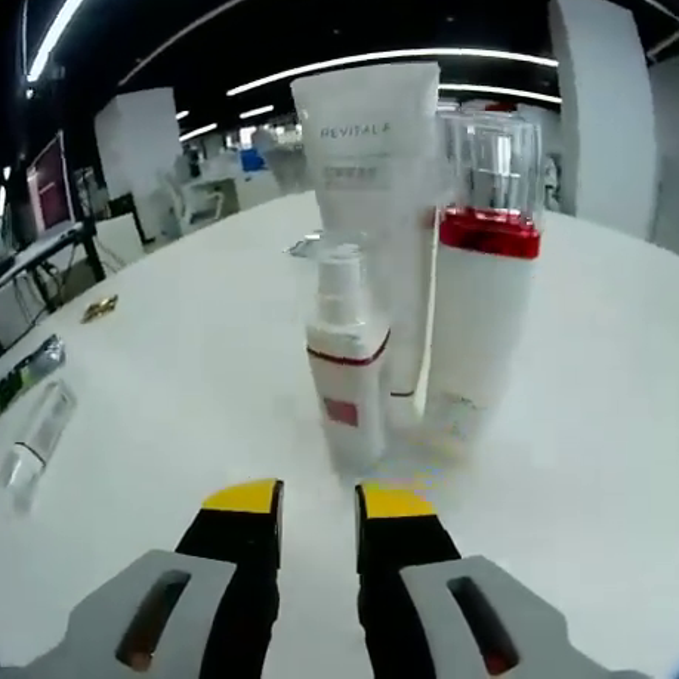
Planning a pinch grasp on the bottle located at (346, 335): how wide is it? Measure in cm. Leave out the unit.
Answer:
2.8
Is it the bottle located at (346, 335) or the red cap located at (508, 234) that's farther from the camera?
Answer:
bottle
How much distance separates the camera from the white tube located at (370, 138)? Measure in cm. Leave out the unit.
Answer:
9.6
